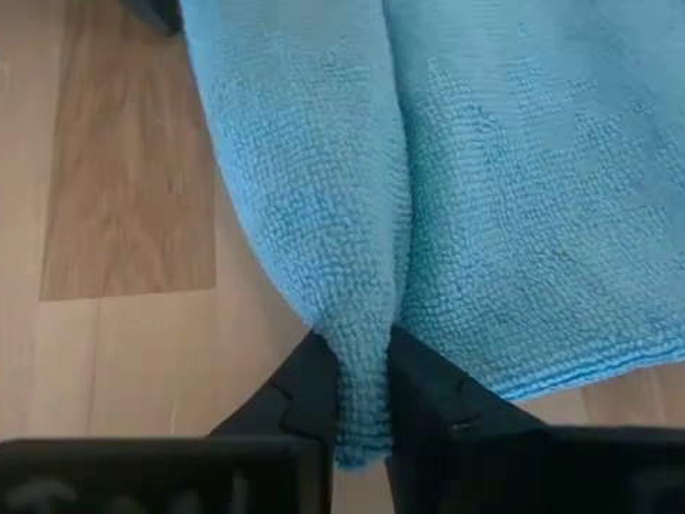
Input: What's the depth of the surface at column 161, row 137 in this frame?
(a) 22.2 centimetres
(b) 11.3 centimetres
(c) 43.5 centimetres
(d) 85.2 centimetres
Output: b
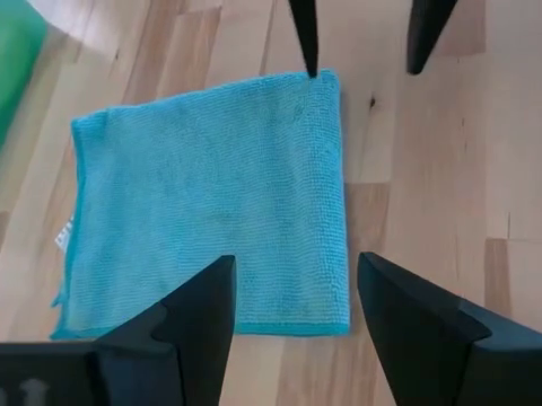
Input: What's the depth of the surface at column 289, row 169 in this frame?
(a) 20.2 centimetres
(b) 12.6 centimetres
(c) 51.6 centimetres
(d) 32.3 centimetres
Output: a
